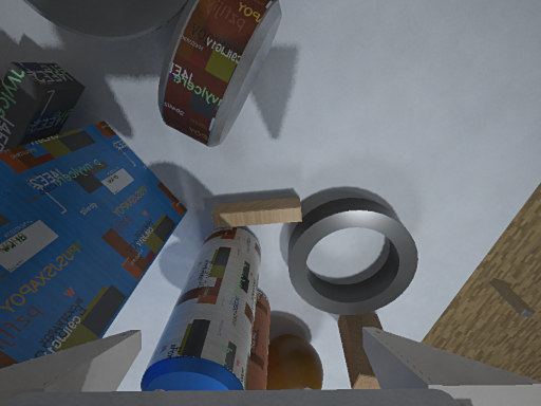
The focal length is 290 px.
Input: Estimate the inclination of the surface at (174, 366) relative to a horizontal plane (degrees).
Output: 44
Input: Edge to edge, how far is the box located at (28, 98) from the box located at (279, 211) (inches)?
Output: 5
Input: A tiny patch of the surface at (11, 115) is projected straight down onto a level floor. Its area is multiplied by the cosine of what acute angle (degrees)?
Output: 0
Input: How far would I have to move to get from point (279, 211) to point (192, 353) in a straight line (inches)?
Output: 5
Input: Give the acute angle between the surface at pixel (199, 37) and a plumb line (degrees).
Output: 76
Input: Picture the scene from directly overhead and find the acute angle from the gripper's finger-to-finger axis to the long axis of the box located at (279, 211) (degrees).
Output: 5
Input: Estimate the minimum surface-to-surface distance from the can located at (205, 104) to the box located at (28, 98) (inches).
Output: 3
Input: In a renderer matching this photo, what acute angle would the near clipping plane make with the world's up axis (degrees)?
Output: 65
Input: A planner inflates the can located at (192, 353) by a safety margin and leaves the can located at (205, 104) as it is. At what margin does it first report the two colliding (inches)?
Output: 3
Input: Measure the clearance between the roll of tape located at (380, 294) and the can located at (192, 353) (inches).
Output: 1
